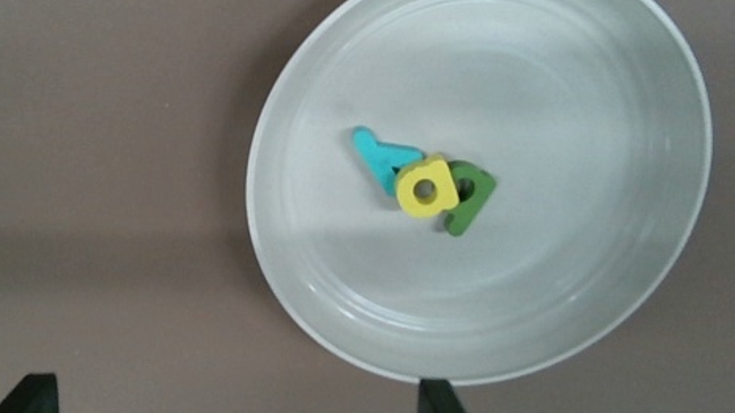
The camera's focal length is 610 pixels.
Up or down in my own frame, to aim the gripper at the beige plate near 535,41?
up

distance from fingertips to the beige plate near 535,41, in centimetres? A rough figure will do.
roughly 19 centimetres

